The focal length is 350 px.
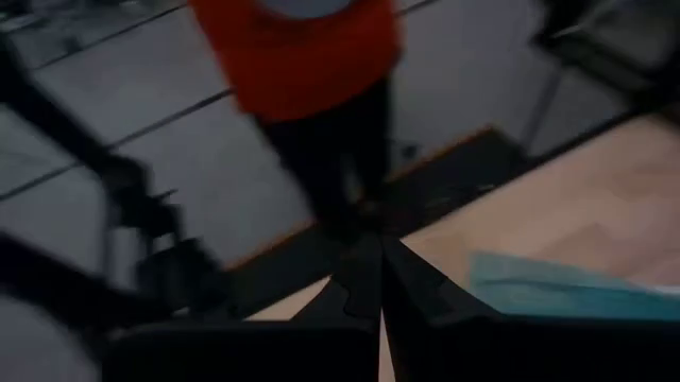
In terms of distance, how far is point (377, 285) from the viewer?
0.07 meters

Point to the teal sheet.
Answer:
[553, 289]

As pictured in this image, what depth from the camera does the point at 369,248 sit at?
0.10m

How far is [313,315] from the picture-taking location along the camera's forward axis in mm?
60

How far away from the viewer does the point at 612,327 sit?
35 millimetres

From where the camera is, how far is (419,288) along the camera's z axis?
71 millimetres

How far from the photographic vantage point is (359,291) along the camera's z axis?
7.0 centimetres

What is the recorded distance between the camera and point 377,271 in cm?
8.0

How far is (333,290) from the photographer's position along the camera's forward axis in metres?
0.07
